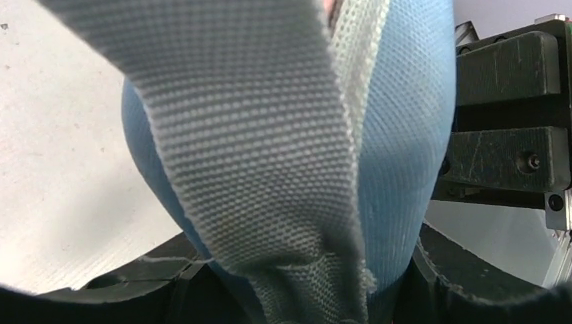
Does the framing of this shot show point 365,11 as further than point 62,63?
No

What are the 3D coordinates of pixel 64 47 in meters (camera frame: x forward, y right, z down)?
(0.370, -0.178, -0.093)

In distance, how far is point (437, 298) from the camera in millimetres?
64

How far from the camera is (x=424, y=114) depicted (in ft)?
0.23

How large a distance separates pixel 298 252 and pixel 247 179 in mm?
16

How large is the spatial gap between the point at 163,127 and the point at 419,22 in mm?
42

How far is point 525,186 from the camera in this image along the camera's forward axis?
0.466 feet

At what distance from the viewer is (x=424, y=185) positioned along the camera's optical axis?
0.257 feet

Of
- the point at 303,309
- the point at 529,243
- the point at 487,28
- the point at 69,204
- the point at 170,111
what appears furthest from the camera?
the point at 529,243

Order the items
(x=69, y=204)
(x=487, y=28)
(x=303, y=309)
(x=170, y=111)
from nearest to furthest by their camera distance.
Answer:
(x=170, y=111)
(x=303, y=309)
(x=69, y=204)
(x=487, y=28)

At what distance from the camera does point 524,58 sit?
138 millimetres

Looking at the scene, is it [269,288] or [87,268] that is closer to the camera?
[269,288]

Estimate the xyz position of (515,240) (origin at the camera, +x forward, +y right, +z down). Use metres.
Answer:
(0.761, 0.426, 0.146)

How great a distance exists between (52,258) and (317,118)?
35.2 cm

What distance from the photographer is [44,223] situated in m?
0.35

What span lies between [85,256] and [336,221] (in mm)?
346

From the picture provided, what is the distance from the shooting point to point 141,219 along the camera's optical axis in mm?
391

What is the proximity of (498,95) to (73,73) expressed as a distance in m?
0.34

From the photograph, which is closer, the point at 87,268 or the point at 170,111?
the point at 170,111

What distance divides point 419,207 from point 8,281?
0.35 m

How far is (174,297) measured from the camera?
7.3cm

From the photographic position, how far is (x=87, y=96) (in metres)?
0.38

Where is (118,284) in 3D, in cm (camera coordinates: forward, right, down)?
(7.5, -2.7, 2.0)
